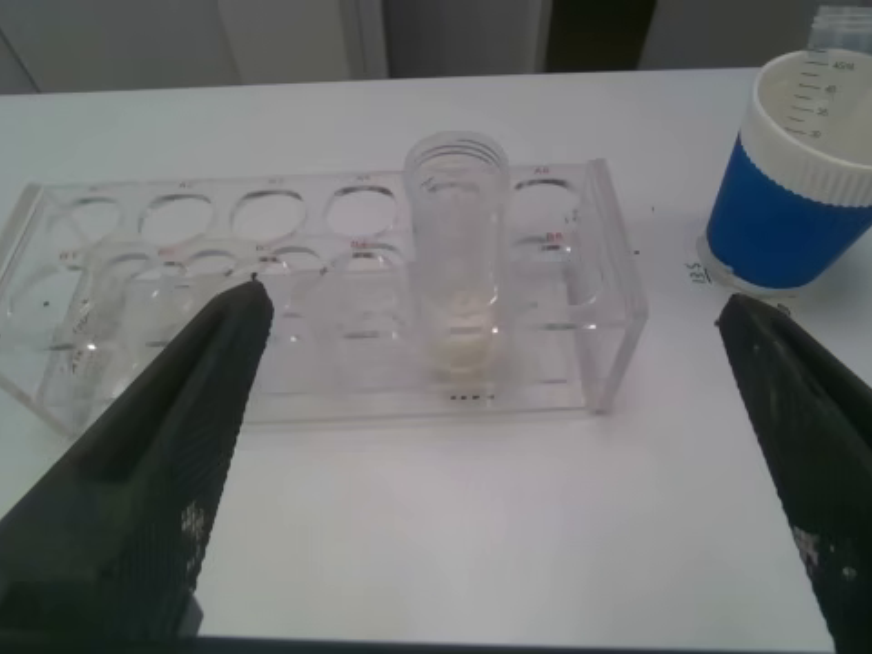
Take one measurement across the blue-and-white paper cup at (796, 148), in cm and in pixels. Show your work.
Actual size ≈ 7.4 cm
Opposite edges: (750, 96), (867, 228)
Size in the image = √((867 - 750)² + (228 - 96)²) = 176 px
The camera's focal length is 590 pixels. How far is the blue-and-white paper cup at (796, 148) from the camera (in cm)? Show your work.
Distance from the camera = focal length · actual size / size in the image = 590 · 7.4 / 176 = 24.8 cm
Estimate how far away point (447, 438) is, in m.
0.249
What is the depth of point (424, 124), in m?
0.358
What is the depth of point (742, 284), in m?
0.291
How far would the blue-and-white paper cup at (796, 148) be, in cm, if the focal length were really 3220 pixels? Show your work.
Distance from the camera = focal length · actual size / size in the image = 3220 · 7.4 / 176 = 135.4 cm
